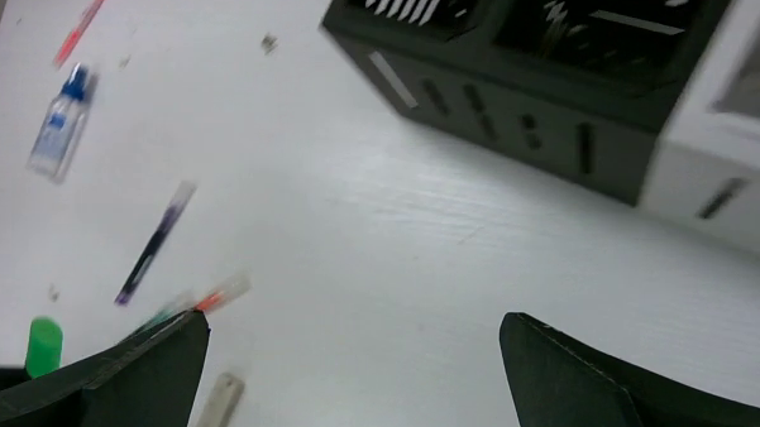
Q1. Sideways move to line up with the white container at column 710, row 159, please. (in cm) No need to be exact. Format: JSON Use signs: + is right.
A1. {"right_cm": 14}

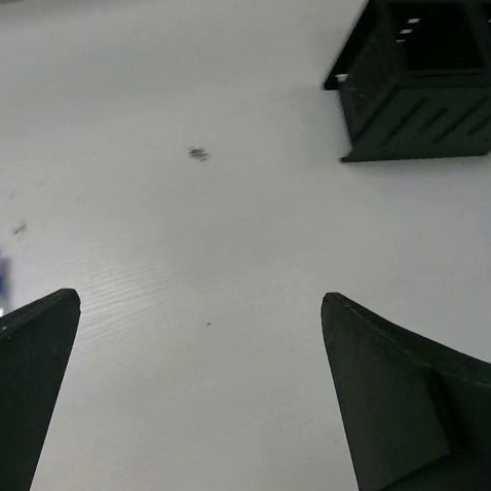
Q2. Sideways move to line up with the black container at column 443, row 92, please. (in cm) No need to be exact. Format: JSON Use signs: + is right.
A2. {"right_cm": 20}

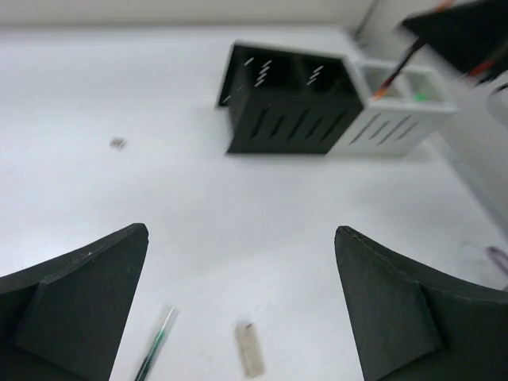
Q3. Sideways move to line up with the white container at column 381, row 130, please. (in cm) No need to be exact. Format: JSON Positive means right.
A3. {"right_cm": 22}

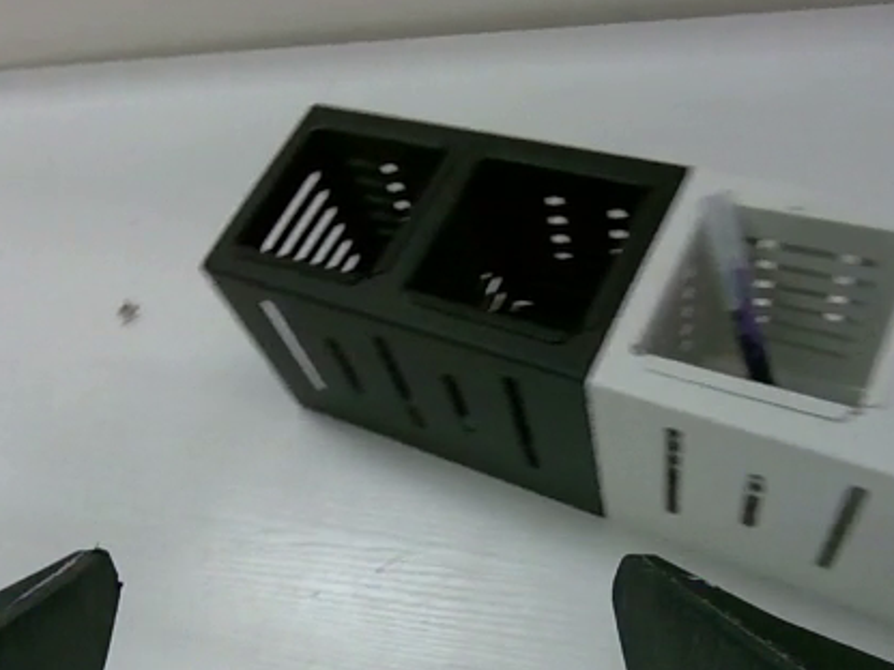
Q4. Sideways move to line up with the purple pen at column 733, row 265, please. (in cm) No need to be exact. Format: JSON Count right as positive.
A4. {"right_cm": 14}

